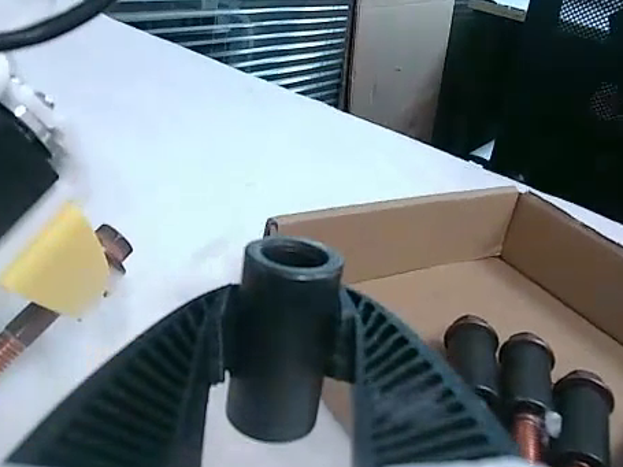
point (167, 159) vs point (518, 126) farther: Point (518, 126)
estimated depth of point (322, 162): 16 inches
depth reading for point (562, 273): 12 inches
point (470, 56) depth: 60 inches
camera range to point (553, 412): 9 inches
point (196, 171) camera distance: 14 inches
